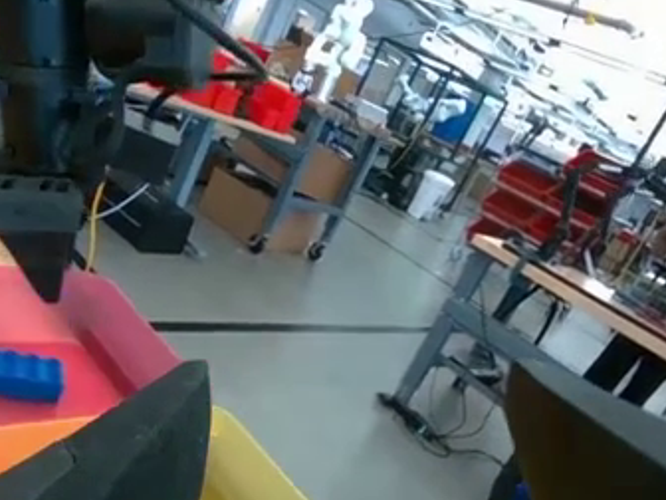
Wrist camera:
The gap from the gripper tips to the blue block seen at column 12, row 374 is around 414 millimeters.
